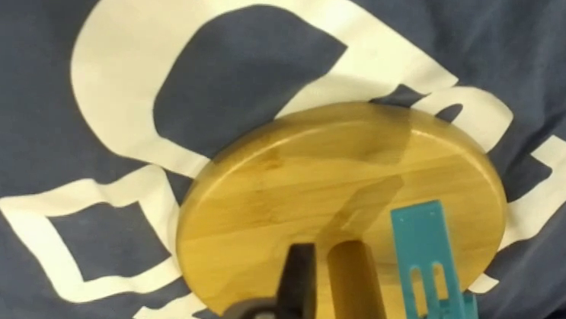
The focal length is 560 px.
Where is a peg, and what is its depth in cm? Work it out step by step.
Location: (422, 243)
Endpoints: (403, 301), (464, 292)
Apparent span = √((464 − 403)² + (301 − 292)²) = 62 px
True span ≈ 2.4 cm
Distance from the camera = focal length × true span / apparent span = 560 × 2.4 / 62 = 21.7 cm
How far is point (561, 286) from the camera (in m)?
0.341
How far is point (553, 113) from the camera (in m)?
0.246
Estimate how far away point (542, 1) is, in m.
0.209
